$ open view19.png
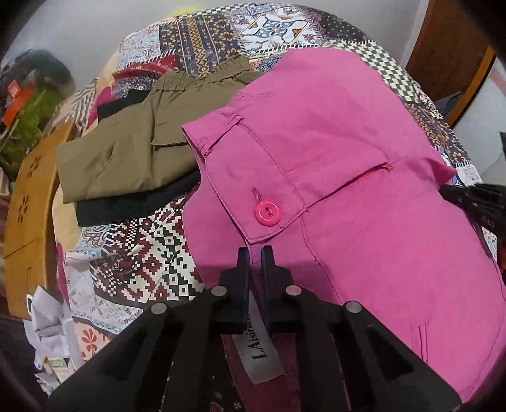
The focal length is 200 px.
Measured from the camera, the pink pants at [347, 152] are 123 mm away.
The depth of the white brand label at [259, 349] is 89 mm.
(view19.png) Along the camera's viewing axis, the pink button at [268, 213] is 107 mm out.
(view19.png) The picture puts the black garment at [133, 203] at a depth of 202 mm.
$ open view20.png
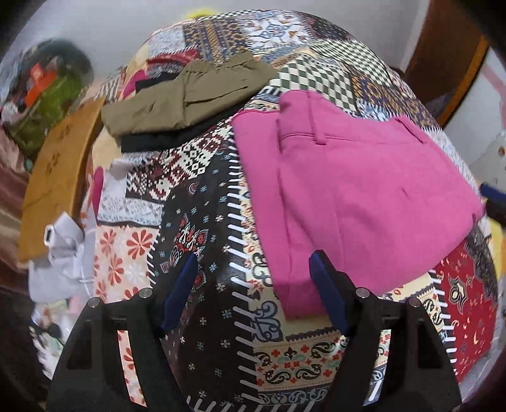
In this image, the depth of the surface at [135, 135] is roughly 278 mm.
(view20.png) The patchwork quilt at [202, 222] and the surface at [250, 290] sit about 78 mm from each other.
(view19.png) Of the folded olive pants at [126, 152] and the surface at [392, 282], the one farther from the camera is the folded olive pants at [126, 152].
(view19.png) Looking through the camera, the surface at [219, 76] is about 247 mm away.
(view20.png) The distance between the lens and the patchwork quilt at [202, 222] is 169 mm.
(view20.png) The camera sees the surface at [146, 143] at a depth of 285 mm.
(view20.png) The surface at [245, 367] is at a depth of 87 mm.
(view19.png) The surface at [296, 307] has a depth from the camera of 68 mm.
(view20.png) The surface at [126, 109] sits 292 mm from the camera.
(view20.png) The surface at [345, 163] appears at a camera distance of 131 mm.
